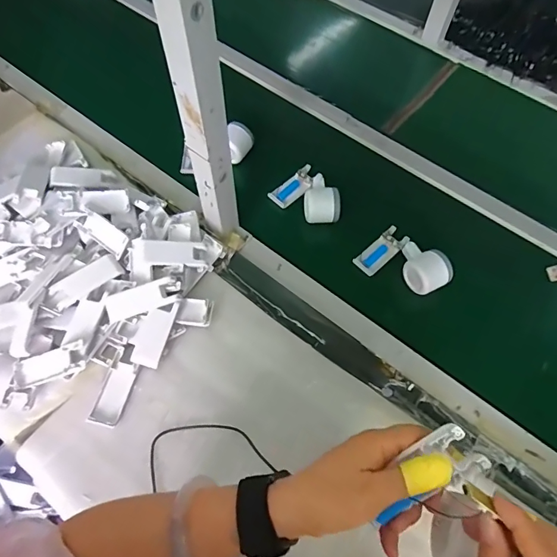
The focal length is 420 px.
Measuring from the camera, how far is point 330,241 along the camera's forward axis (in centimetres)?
70.6

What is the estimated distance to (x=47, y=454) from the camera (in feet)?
1.76

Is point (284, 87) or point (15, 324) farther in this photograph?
point (284, 87)

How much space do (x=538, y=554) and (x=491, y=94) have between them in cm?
94.9

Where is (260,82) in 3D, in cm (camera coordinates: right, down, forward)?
(-3.4, -37.1, 79.5)

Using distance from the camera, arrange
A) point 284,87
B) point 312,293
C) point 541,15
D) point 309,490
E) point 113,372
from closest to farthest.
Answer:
point 309,490
point 113,372
point 312,293
point 284,87
point 541,15

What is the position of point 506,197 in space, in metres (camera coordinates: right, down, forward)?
(0.568, -0.202, 1.046)

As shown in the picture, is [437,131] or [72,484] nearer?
[72,484]

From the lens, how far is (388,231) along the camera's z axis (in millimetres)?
715

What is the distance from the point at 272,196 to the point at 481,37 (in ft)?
2.14

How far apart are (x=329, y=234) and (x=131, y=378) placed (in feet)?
1.25

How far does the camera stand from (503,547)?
0.869ft

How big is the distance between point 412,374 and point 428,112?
0.67 m

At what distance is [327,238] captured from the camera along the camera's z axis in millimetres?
708

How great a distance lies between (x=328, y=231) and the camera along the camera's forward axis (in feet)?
2.34

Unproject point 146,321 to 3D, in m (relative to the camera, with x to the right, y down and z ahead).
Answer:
(-0.188, 0.060, 0.597)

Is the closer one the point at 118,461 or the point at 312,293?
the point at 118,461

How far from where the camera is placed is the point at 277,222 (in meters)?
0.72

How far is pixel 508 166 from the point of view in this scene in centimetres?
101.1

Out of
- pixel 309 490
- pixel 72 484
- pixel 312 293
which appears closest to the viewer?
pixel 309 490

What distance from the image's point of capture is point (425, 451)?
0.998 feet

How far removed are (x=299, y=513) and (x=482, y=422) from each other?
1.297 ft

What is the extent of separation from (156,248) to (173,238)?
0.106ft
